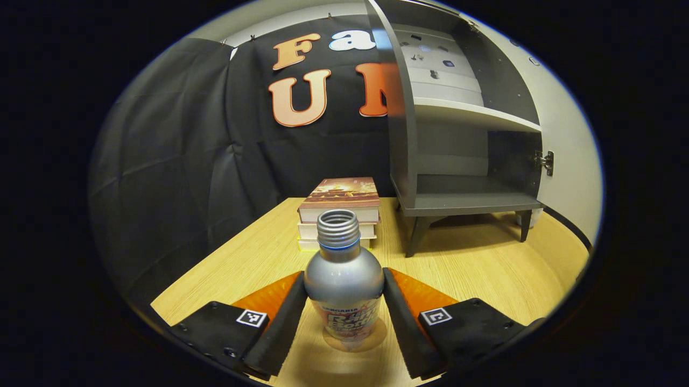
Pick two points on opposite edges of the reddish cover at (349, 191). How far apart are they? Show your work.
Actual span ≈ 17.2 cm
Edges: (310, 193), (376, 191)
Span in the image = √((376 − 310)² + (193 − 191)²) = 66 px
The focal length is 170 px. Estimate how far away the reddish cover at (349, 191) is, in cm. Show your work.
Depth = focal length × actual span ÷ span in the image = 170 × 17.2 ÷ 66 = 44.3 cm
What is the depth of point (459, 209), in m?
0.253
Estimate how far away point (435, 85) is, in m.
0.401
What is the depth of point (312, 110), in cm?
65.9
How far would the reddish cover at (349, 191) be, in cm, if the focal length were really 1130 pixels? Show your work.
Depth = focal length × actual span ÷ span in the image = 1130 × 17.2 ÷ 66 = 294.5 cm
